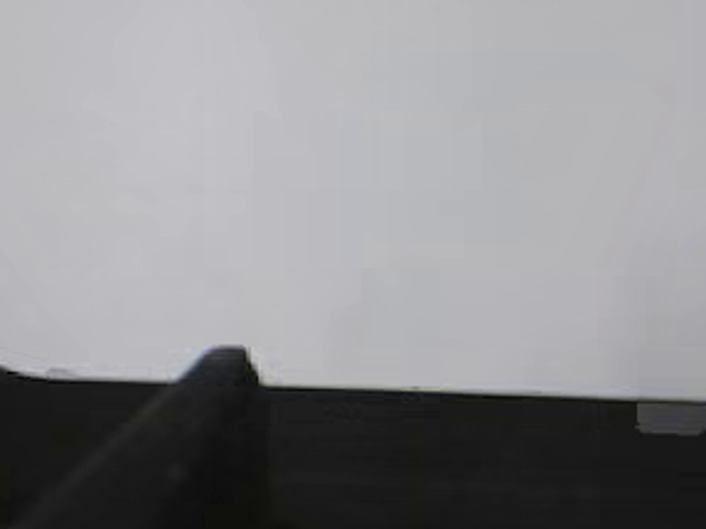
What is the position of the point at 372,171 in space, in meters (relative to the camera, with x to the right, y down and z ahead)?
(0.005, -0.024, 0.316)

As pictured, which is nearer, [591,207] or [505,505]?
[591,207]

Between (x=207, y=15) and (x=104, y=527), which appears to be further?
(x=207, y=15)

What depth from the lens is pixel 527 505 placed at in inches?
41.70

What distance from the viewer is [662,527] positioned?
3.415ft

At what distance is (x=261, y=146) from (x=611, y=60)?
95 millimetres

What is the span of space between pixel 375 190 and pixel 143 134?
0.062m

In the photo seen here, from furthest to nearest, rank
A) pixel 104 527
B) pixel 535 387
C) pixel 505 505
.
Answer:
pixel 505 505
pixel 535 387
pixel 104 527

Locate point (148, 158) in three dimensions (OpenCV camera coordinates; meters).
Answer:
(-0.052, -0.028, 0.323)

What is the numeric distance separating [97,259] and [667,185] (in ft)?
0.484

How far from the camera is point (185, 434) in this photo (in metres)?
0.102

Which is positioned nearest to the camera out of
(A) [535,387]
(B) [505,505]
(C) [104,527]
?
(C) [104,527]

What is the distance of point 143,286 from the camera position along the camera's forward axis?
31.8 cm

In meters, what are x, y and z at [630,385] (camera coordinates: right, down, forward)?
(0.070, 0.031, 0.301)

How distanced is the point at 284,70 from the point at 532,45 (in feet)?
0.217

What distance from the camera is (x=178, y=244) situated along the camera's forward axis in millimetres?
318

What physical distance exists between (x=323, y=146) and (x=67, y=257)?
70mm

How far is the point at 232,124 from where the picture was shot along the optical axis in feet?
1.056

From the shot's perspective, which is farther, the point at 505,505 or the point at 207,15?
the point at 505,505

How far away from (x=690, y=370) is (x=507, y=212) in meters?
0.061

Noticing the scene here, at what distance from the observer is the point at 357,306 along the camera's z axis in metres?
0.311

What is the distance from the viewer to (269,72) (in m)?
0.323

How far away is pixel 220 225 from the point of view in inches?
12.52
